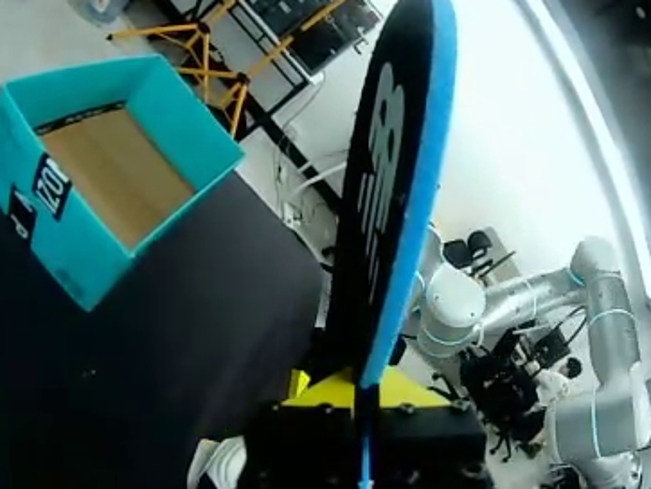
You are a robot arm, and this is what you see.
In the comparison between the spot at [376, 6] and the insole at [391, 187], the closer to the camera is the insole at [391, 187].
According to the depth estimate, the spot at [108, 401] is 0.4 m from the camera.
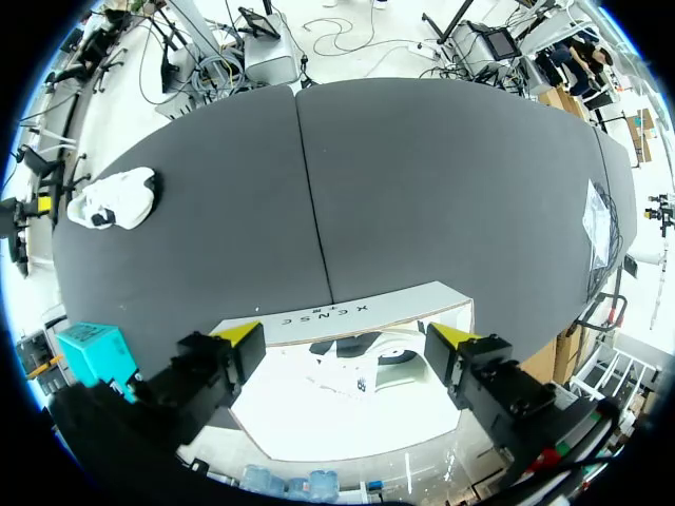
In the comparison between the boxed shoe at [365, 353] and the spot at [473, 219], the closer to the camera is the boxed shoe at [365, 353].
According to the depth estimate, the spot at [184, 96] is 0.7 m from the camera.
